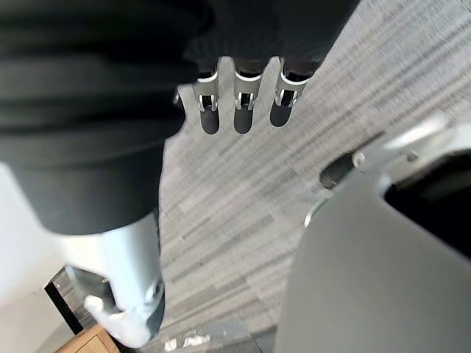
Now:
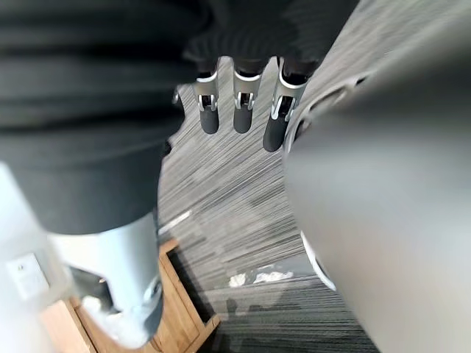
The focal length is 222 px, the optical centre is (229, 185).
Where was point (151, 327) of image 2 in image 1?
on the gripper
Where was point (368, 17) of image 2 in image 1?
hidden
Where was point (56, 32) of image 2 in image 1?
on the gripper
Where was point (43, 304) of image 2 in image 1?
out of view
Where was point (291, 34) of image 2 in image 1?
on the gripper
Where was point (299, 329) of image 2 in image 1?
out of view
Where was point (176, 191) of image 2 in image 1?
hidden
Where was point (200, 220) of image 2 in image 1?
hidden
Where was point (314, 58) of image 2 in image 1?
on the gripper
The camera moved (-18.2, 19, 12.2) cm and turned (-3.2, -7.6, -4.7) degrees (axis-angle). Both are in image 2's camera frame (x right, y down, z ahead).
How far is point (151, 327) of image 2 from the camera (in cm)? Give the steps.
Match in image 1: it moves with the camera, so can't triangulate
Depth by eye ~ 8.5 cm
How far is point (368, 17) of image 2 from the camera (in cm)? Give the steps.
Match in image 1: hidden, so can't triangulate
Depth by eye ~ 51.9 cm
